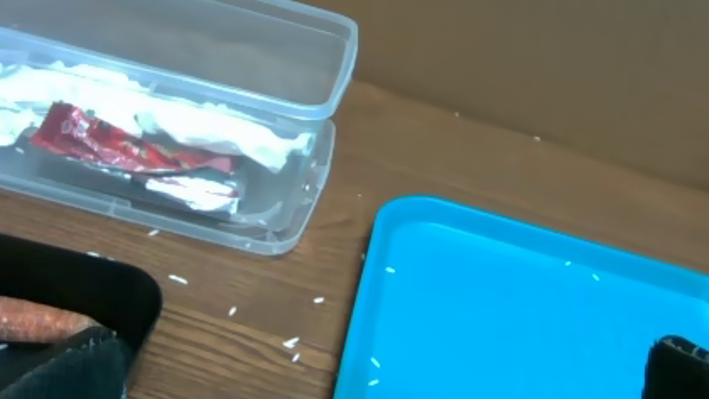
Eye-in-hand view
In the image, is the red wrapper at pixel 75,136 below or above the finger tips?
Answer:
Above.
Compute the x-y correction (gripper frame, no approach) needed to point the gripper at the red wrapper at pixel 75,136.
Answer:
Left: 18.8 centimeters; down: 5.8 centimeters.
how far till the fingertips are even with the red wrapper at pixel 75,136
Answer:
23.3 centimeters.
